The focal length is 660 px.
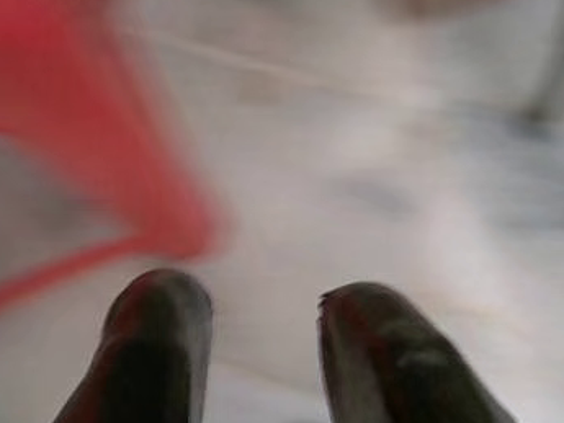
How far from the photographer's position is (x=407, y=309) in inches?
3.33

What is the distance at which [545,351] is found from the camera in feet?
1.999

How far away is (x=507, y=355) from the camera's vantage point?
60.9 cm

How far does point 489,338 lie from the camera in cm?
61.1
